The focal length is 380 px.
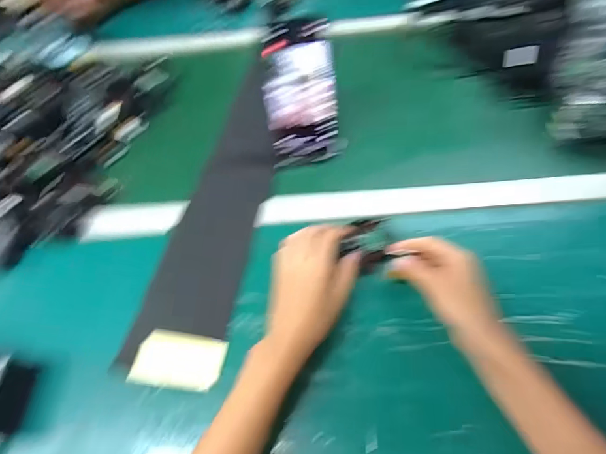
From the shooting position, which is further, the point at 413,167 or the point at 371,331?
the point at 413,167

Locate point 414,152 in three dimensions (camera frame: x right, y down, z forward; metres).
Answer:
(0.182, -0.122, 0.616)

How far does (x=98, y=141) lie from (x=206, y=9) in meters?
0.457

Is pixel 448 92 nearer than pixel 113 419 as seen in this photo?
No

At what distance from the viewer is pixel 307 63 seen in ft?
1.595

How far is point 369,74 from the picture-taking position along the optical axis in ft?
2.069

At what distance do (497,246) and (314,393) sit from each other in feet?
0.910

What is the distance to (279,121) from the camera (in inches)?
19.95

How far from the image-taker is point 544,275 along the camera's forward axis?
442 mm

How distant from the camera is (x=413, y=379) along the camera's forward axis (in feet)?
1.198

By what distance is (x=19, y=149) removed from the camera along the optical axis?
0.538 m

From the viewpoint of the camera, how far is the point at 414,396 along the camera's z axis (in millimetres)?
359

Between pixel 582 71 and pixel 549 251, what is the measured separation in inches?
10.40

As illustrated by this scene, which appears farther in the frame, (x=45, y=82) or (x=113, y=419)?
(x=45, y=82)

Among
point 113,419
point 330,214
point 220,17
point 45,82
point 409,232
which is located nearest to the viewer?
point 113,419

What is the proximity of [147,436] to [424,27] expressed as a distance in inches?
27.50

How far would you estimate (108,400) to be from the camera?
1.220ft

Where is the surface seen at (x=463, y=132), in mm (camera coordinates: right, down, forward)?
(248, -146, 583)

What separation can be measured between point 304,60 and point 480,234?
0.311 metres

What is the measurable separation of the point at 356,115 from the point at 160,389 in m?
0.494

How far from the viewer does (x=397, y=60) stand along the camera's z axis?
2.040ft

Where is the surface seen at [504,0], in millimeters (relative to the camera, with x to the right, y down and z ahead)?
(352, -397, 658)

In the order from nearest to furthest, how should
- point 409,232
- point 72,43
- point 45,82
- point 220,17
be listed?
point 409,232
point 45,82
point 72,43
point 220,17
